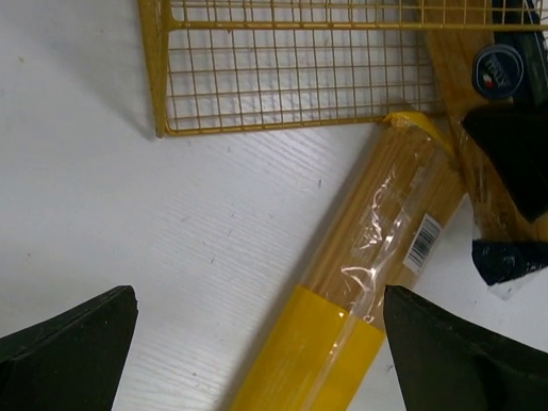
What's the left-right separation from the fingertips to the dark blue label located at (498,64)?
[1] right: 0.14 meters
[2] left: 0.14 meters
Answer:
1
Report the distance the dark blue label located at (498,64) lies ahead of the fingertips along the gripper's heading.
[1] 0.16 meters
[2] 1.57 meters
[3] 0.73 meters
[4] 0.34 meters
Answer:
1
